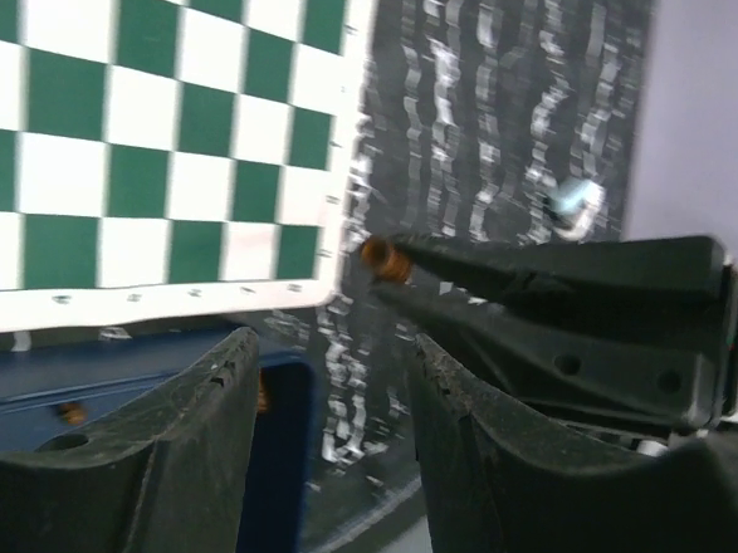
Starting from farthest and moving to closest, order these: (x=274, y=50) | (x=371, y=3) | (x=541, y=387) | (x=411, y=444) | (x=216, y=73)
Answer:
(x=411, y=444) → (x=371, y=3) → (x=274, y=50) → (x=216, y=73) → (x=541, y=387)

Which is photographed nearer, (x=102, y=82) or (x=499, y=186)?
(x=102, y=82)

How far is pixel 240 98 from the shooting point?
0.308m

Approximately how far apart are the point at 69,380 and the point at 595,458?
0.233 m

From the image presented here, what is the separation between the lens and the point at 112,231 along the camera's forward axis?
10.77 inches

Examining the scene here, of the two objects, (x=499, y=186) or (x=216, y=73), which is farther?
(x=499, y=186)

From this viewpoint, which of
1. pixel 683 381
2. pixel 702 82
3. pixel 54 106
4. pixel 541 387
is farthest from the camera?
pixel 702 82

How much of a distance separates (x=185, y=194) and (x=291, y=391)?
136 mm

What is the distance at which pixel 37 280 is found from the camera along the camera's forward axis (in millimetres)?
254

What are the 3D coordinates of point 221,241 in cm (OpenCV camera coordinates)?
(-8.8, -2.1, 32.1)

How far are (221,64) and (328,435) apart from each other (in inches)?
11.10

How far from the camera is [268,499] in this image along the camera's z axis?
0.361 m

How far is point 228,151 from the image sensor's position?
12.22 inches

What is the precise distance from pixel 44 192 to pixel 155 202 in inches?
2.15

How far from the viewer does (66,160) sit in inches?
9.86

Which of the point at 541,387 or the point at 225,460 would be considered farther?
the point at 541,387

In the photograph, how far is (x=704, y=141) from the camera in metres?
0.686

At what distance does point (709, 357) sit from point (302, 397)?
0.713 ft

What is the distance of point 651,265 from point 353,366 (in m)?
0.267

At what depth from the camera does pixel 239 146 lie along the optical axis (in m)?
0.314

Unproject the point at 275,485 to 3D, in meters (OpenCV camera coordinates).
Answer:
(-0.062, 0.138, 0.355)

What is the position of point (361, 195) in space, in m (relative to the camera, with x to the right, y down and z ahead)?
(-0.006, -0.059, 0.394)

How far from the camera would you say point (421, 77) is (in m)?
0.409
